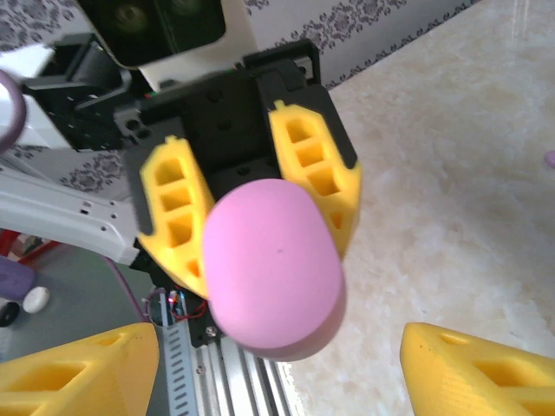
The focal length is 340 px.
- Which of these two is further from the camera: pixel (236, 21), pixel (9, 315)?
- Pixel (9, 315) lies farther out.
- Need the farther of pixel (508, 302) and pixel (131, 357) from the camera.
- Farther: pixel (508, 302)
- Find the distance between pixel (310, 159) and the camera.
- Looks like 0.131 m.
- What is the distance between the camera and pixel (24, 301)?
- Roughly 0.660 m.
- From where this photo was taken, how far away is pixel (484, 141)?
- Somewhere near 0.456 m.
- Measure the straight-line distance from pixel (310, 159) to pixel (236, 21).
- Estimated: 0.068 m.
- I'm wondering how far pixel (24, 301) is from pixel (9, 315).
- 0.042 m or so.
